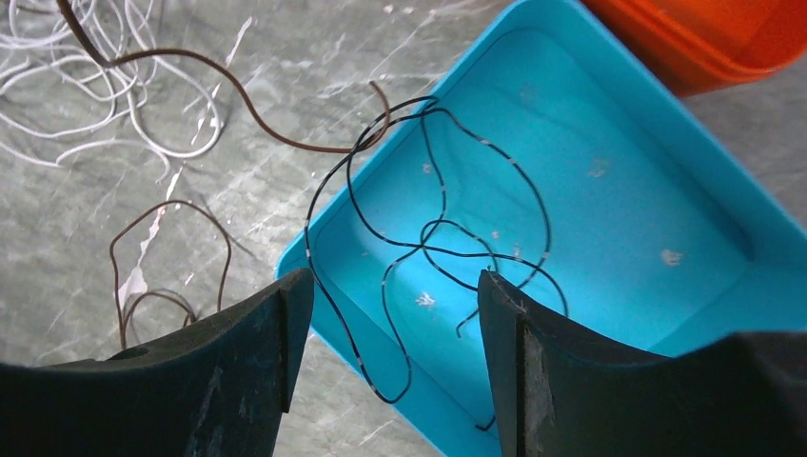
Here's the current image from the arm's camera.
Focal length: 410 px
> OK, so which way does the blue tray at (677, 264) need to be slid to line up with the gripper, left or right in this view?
left
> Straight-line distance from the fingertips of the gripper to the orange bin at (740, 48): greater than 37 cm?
no
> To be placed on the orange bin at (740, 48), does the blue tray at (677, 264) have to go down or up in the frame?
up
